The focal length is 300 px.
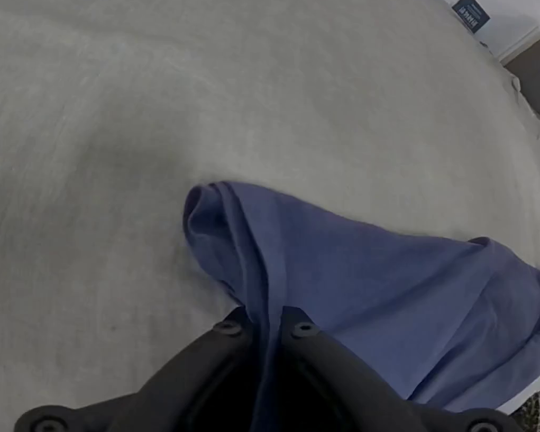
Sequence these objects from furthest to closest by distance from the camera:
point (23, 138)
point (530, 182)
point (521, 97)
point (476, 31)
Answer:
point (476, 31) > point (521, 97) > point (530, 182) > point (23, 138)

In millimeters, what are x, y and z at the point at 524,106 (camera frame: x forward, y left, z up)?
(750, -901, 354)

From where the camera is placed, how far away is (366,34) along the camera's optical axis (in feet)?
0.889

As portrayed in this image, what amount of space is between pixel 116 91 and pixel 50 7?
0.259 ft

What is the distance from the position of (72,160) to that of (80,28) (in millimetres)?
82

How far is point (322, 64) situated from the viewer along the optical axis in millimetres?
211

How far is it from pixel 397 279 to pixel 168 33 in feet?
0.669

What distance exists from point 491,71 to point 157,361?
101.0 centimetres

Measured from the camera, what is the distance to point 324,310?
0.144 metres

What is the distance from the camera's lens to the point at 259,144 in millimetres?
158

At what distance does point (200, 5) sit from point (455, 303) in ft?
0.914

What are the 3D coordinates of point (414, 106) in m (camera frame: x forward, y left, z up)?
(0.270, -0.150, 0.110)

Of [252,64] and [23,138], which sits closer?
[23,138]

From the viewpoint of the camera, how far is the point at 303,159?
0.171 meters

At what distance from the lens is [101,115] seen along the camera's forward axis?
0.389 feet

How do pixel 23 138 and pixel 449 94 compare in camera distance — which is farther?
pixel 449 94

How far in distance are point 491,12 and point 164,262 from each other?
144.7 centimetres

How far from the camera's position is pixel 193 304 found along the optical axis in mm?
119

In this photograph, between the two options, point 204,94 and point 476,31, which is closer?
point 204,94

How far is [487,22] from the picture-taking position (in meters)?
0.855

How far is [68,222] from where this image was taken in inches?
4.00

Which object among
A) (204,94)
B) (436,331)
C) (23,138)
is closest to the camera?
(23,138)

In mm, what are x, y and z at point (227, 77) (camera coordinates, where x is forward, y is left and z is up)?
(160, 25, 80)
